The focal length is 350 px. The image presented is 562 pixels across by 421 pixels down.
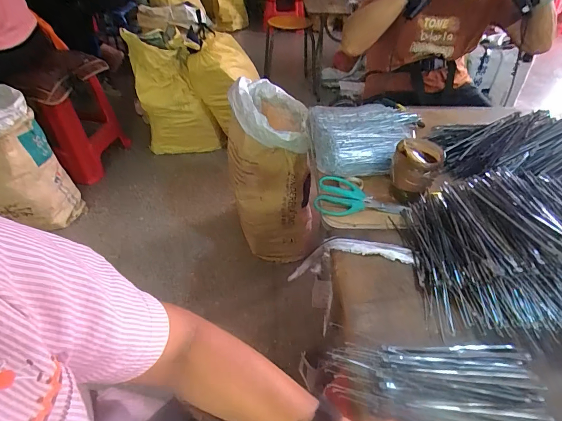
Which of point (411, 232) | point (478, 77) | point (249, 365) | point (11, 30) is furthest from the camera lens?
point (478, 77)

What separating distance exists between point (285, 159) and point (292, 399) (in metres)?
0.828

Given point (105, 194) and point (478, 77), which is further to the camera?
point (478, 77)

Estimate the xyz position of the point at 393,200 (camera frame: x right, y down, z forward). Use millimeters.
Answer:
(222, -20, 689)

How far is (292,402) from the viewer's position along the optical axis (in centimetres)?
32.3

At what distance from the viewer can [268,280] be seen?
4.101 ft

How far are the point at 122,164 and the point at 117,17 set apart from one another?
2.983 ft

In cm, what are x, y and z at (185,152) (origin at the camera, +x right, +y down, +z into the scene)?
(-46.9, -28.7, 171.8)

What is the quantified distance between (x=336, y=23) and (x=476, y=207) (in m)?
2.179

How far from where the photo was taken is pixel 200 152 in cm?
174.2

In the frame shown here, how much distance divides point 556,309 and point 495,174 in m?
0.226

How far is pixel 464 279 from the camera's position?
0.512 meters

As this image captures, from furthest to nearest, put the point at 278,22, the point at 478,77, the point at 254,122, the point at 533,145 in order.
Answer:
the point at 478,77
the point at 278,22
the point at 254,122
the point at 533,145

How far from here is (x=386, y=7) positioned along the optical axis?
2.963ft

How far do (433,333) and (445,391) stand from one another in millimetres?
81

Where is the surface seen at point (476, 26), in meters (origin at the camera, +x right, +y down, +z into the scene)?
(0.588, -0.552, 1.048)

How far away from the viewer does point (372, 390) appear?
42.3 cm

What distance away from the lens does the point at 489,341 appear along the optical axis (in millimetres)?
475

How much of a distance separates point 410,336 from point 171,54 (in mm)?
1311

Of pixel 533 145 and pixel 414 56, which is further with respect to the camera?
pixel 414 56

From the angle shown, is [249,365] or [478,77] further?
[478,77]

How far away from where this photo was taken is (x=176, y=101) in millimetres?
1511

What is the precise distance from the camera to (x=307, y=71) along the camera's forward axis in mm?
2604
